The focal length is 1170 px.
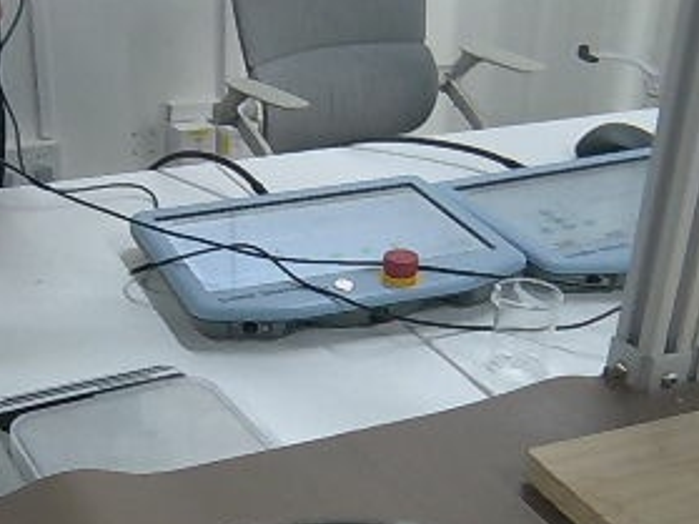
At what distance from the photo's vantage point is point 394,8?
7.502ft

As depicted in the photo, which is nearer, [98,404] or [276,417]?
[98,404]

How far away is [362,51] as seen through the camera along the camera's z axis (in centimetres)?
226.3

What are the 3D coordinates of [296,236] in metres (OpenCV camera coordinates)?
(-0.046, -0.021, 1.015)

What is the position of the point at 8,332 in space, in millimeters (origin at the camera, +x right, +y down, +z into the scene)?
(-267, 54, 895)

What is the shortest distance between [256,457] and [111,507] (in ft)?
0.284

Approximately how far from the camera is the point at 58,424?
0.716 meters

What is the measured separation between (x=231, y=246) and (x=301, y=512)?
1.569ft

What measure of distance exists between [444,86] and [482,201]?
125.5 cm

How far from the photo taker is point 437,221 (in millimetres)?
1068

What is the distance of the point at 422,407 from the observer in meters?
0.830

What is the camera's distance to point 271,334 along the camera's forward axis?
91.7 centimetres

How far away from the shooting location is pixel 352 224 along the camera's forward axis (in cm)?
105.0

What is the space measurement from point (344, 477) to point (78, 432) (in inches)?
8.69

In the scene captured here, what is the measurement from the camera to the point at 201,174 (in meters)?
1.205

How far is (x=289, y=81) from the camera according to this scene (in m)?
2.150

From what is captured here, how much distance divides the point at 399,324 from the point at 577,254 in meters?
0.181

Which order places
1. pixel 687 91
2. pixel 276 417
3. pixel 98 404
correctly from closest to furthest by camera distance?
1. pixel 687 91
2. pixel 98 404
3. pixel 276 417

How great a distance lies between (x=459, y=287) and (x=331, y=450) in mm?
388

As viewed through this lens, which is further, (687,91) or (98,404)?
(98,404)

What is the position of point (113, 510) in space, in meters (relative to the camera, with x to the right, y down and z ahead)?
(-0.106, 0.112, 0.512)

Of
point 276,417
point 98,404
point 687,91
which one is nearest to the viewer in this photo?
point 687,91
